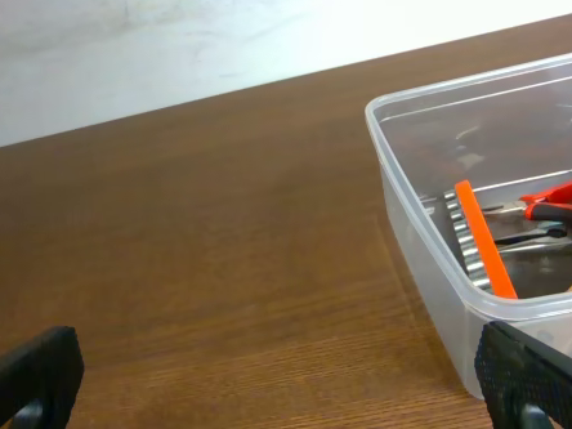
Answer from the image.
Lateral offset, tool tip to the container at 514,125? No need to be exact. Tell me briefly.

173mm to the right, roughly.

distance camera the container at 514,125
No need to be exact. Tell me briefly.

Looks like 308mm.

